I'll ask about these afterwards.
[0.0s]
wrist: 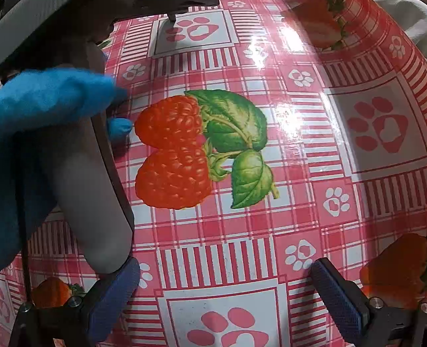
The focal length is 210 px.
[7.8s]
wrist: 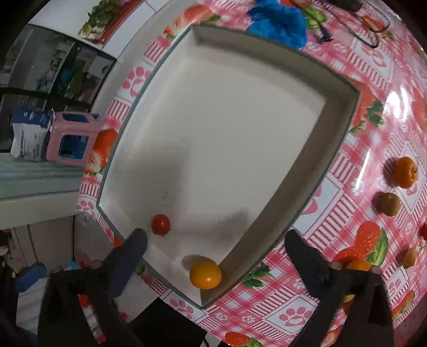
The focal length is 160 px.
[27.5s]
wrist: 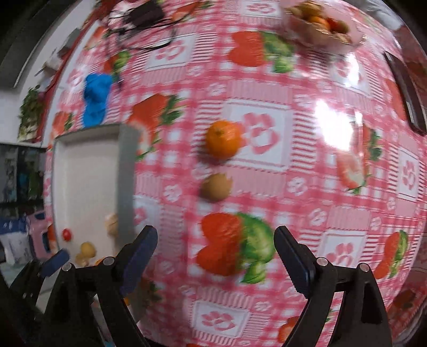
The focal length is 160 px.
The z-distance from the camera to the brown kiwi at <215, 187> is 141 mm.
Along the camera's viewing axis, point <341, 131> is 135 mm out.
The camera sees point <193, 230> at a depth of 169 mm.
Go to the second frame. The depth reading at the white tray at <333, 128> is 127 mm.
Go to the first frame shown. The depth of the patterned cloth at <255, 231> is 124 mm.
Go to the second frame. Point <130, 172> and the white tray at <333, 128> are 253 mm apart.
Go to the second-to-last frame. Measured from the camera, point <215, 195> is 171 mm away.
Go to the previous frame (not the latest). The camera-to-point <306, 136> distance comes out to 138 mm.
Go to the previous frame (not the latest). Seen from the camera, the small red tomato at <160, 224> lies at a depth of 174 mm.
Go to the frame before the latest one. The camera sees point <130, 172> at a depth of 208 mm.
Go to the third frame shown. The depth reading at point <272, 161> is 152 mm.
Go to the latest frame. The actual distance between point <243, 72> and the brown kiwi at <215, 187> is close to 133 mm.
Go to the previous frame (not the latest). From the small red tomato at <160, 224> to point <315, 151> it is 180 mm.
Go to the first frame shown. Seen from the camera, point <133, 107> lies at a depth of 155 mm.
